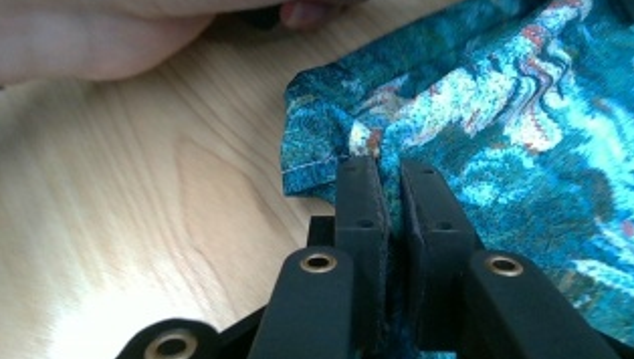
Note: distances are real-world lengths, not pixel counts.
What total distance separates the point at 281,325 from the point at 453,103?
2.96 inches

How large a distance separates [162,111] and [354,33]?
71 mm

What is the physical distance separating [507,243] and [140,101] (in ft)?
0.370

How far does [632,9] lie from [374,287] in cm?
12.6

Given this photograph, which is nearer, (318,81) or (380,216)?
(380,216)

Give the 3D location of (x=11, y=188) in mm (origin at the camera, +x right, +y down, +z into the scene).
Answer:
(-83, 2, 124)

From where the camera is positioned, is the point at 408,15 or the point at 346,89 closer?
the point at 346,89

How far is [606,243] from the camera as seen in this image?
93 millimetres

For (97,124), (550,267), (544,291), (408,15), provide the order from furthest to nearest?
(408,15), (97,124), (550,267), (544,291)

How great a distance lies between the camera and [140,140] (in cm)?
13.2

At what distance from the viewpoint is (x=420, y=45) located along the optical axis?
139mm

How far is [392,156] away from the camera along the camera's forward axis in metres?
0.107

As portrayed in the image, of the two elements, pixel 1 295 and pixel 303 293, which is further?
pixel 1 295

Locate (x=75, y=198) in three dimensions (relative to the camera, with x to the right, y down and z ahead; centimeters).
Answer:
(-6.5, 0.5, 12.3)

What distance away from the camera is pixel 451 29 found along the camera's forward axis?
14.3 cm

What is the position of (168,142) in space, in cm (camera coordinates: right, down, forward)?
(-4.4, -1.1, 13.3)

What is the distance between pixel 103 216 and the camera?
4.77 inches

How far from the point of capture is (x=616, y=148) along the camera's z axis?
111mm

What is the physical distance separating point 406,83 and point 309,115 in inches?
1.33

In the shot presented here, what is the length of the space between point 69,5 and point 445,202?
3.52 inches

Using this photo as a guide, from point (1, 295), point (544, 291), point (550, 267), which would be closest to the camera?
point (544, 291)

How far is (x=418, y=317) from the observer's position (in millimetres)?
76

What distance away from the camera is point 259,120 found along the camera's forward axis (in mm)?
138
